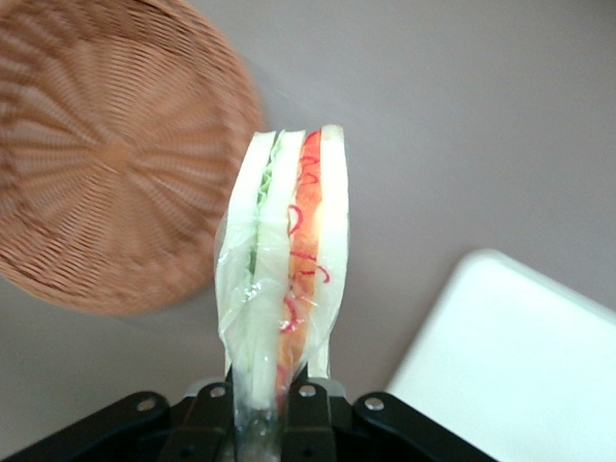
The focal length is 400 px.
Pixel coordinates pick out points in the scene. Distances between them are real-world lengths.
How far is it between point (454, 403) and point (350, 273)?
0.609 ft

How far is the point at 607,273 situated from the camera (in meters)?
0.419

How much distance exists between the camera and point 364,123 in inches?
15.57

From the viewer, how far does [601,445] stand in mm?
446

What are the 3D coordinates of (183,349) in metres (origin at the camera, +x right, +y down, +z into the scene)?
(-0.133, 0.127, 0.427)

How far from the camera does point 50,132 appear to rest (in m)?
0.383

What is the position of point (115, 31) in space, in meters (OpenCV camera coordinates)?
(-0.176, -0.182, 0.362)

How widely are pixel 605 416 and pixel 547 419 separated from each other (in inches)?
2.47

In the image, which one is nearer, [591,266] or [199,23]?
[199,23]

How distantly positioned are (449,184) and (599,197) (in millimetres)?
156

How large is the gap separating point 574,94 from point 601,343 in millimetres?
262

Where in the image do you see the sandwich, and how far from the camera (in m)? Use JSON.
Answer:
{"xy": [282, 267], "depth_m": 0.135}

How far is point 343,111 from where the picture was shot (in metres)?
0.393

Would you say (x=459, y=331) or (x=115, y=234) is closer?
(x=115, y=234)

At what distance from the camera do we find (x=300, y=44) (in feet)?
1.259

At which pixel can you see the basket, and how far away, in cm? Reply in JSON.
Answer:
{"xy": [95, 143], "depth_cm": 38.5}

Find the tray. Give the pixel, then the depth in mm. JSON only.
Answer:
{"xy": [529, 370], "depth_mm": 432}

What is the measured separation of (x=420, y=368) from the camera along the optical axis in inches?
16.95

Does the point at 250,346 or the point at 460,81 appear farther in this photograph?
the point at 460,81

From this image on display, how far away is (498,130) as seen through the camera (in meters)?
0.398
